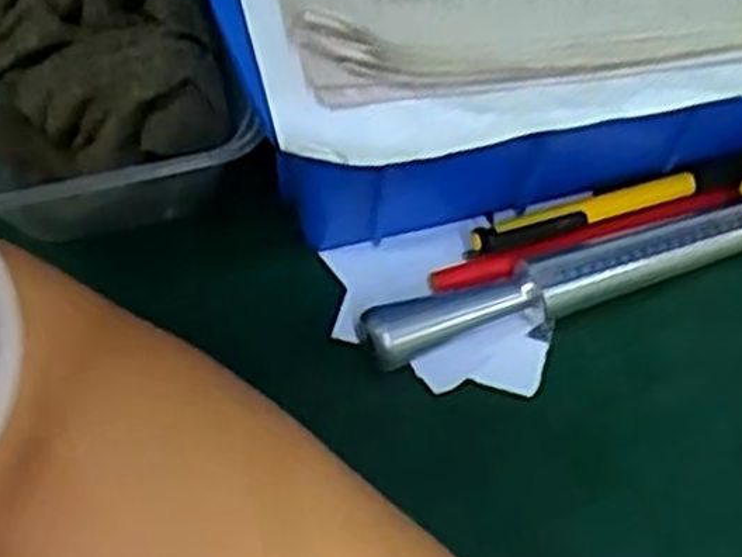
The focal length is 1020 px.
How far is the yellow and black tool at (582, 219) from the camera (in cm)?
36.9
